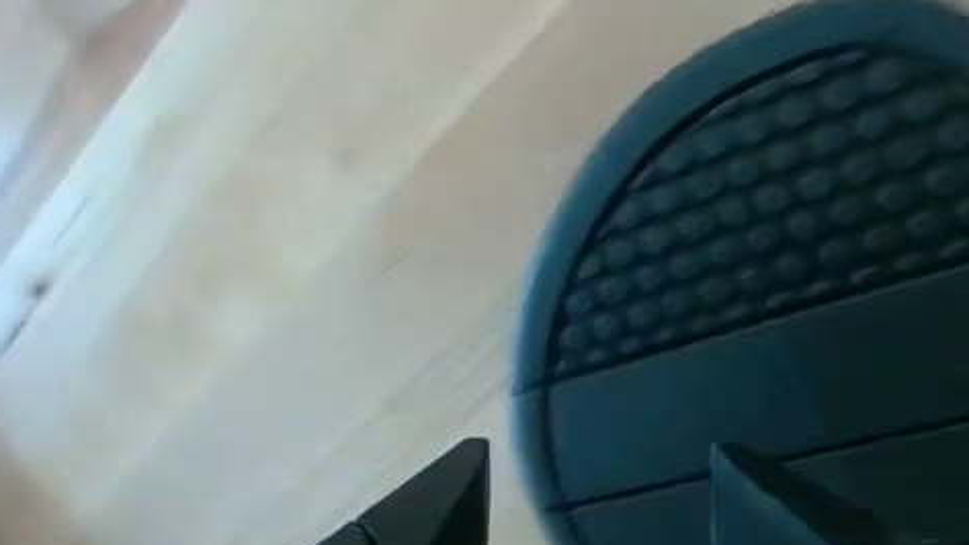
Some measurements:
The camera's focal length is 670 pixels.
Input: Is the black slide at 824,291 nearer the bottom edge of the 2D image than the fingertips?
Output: no
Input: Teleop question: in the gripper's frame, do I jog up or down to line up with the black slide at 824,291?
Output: up
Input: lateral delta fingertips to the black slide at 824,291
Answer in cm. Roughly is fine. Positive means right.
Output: 4
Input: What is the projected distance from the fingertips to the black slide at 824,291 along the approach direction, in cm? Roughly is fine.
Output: 3
